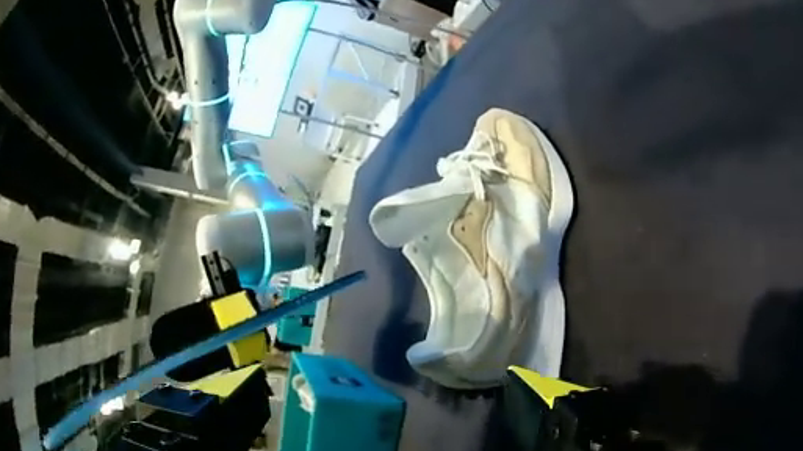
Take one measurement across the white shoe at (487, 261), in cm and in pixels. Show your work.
Real size ≈ 13.2 cm
Endpoints: (423, 185), (533, 316)
Size in the image = √((533 - 423)² + (316 - 185)²) = 171 px
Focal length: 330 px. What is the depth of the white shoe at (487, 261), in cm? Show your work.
Distance from the camera = focal length · real size / size in the image = 330 · 13.2 / 171 = 25.5 cm
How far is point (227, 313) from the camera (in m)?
0.199
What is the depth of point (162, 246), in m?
6.104
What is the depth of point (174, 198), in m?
6.159
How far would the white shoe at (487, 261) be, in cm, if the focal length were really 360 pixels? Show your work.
Distance from the camera = focal length · real size / size in the image = 360 · 13.2 / 171 = 27.8 cm
